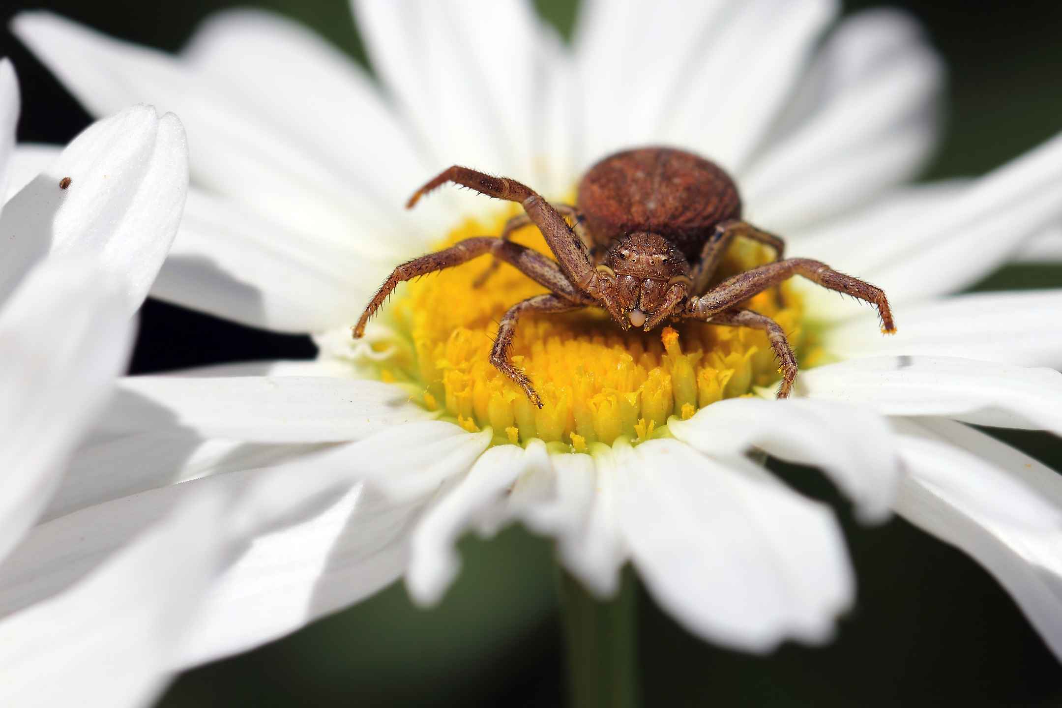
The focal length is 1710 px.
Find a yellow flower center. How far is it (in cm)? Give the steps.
Pixel: (575, 356)
Edge pixels: (388, 359), (811, 362)
Span in the image = sqrt((811 - 388)^2 + (362 - 359)^2) = 423 px
True span ≈ 1.3 cm
Distance from the camera = focal length * true span / span in the image = 1710 * 1.3 / 423 = 5.3 cm
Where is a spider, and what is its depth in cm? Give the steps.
Pixel: (633, 254)
Edge pixels: (399, 266), (884, 296)
Span in the image = sqrt((884 - 399)^2 + (296 - 266)^2) = 486 px
True span ≈ 1.5 cm
Distance from the camera = focal length * true span / span in the image = 1710 * 1.5 / 486 = 5.3 cm
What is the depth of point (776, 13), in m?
0.069
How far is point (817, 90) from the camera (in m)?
0.072
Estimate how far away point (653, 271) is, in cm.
5.3
